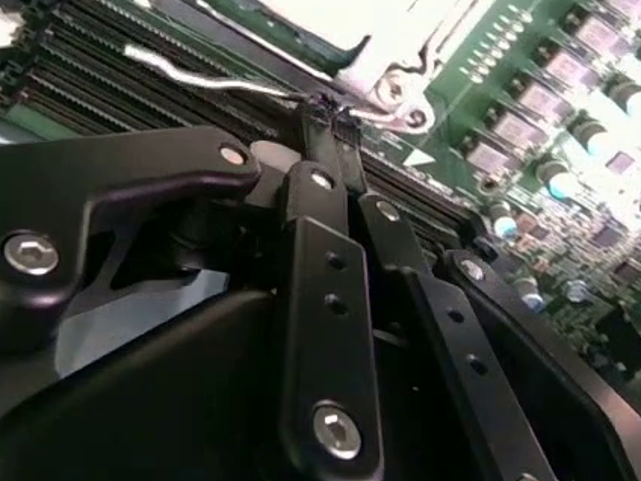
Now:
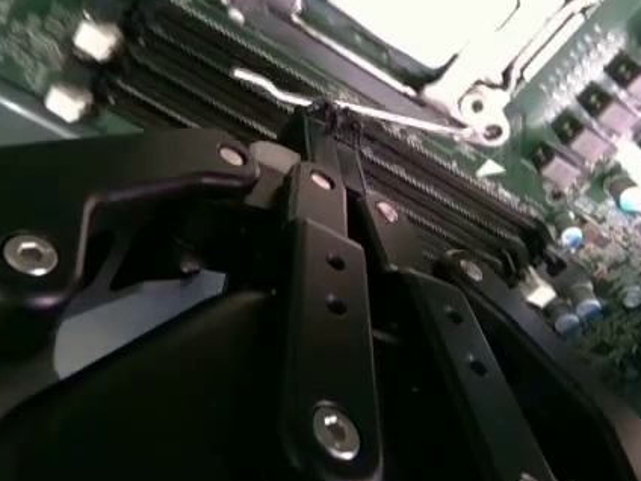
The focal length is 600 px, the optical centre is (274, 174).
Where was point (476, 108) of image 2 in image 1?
[395, 93]
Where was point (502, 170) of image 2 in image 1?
[431, 159]
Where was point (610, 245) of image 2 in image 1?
[548, 237]
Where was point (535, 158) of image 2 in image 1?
[463, 145]
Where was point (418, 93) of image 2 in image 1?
[333, 78]
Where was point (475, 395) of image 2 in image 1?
on the gripper
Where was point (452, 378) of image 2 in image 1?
on the gripper
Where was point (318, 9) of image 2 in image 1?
out of view
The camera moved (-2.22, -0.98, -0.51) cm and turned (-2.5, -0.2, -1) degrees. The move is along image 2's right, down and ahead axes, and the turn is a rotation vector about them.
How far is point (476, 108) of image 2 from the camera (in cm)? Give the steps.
Same point in image 1: (395, 93)
Lens distortion: small
Corrected for the turn = (395, 93) rotated by (2.5, 0.2, 1) degrees = (400, 68)
Shift in x = 400 − 476 = -76 px
Pixels from centre = 400 − 274 = 126 px
Depth = (focal length × move right − pixels from centre × move ahead) / shift = (600 × (-2.22) − 126 × (-0.51)) / (-76) = (-1332 − (-64.26)) / (-76) = -1267.74 / (-76) = 16.7 cm
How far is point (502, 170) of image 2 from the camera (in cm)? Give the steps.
Same point in image 1: (431, 159)
Lens distortion: small
Corrected for the turn = (431, 159) rotated by (2.5, 0.2, 1) degrees = (434, 136)
Shift in x = 434 − 502 = -68 px
Pixels from centre = 434 − 274 = 160 px
Depth = (focal length × move right − pixels from centre × move ahead) / shift = (600 × (-2.22) − 160 × (-0.51)) / (-68) = (-1332 − (-81.6)) / (-68) = -1250.4 / (-68) = 18.4 cm
